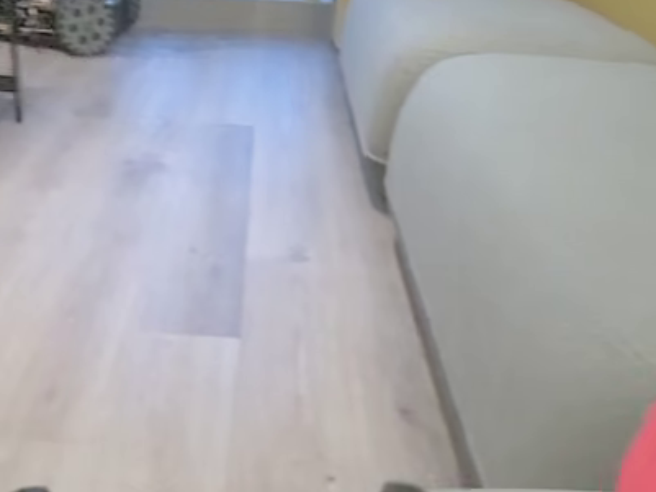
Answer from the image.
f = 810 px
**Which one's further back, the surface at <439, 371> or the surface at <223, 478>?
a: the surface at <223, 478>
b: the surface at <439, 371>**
b

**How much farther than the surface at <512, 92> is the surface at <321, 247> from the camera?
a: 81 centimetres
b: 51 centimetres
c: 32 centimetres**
c

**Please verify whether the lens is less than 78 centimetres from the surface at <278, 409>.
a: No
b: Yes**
a

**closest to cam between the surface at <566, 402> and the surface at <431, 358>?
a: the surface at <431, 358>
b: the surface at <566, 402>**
b

